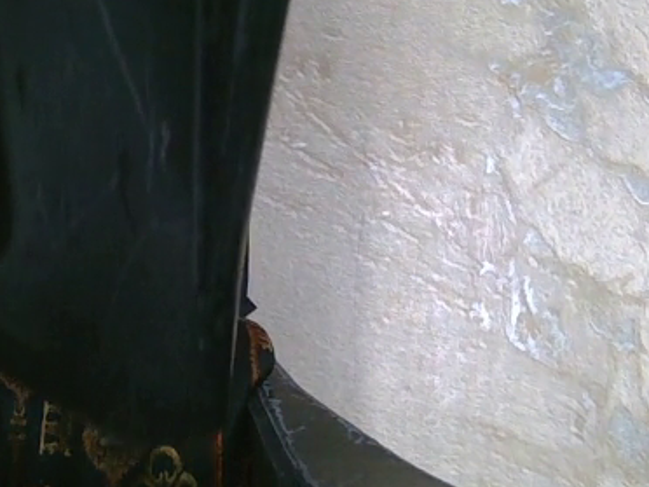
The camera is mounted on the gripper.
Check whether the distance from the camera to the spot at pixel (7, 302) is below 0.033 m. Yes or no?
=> No
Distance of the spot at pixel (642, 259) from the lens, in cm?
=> 17.9 cm
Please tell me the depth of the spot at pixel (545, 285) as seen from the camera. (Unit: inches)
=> 6.8 in
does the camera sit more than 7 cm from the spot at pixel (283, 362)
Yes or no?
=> Yes
